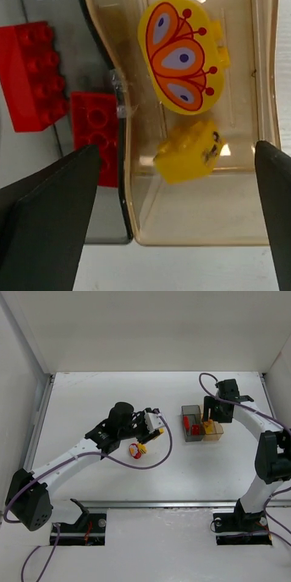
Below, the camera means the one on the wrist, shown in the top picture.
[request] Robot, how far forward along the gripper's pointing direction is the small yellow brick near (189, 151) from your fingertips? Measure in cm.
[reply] 1.5cm.
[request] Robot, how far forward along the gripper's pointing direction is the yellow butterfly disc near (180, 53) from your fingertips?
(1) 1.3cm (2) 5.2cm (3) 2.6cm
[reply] (2) 5.2cm
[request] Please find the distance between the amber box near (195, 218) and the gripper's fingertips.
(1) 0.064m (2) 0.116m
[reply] (1) 0.064m
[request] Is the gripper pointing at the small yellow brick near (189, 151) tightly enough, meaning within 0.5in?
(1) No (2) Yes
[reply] (1) No
